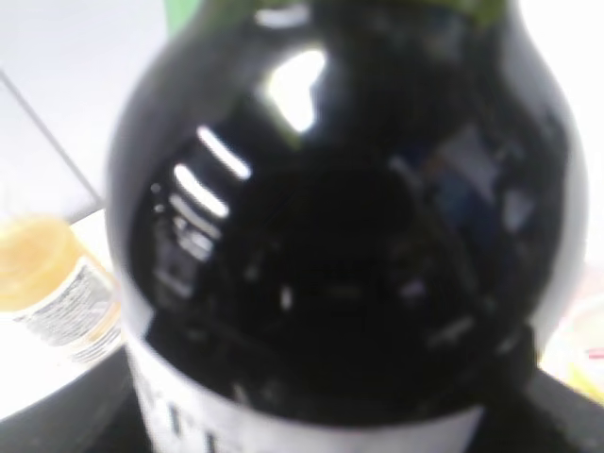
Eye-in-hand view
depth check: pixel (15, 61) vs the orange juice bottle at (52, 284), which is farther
pixel (15, 61)
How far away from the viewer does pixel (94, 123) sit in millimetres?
390 millimetres
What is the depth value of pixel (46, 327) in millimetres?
213 millimetres
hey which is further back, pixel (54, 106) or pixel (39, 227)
pixel (54, 106)
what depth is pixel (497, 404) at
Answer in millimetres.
80 millimetres
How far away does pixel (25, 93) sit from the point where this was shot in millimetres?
354 millimetres
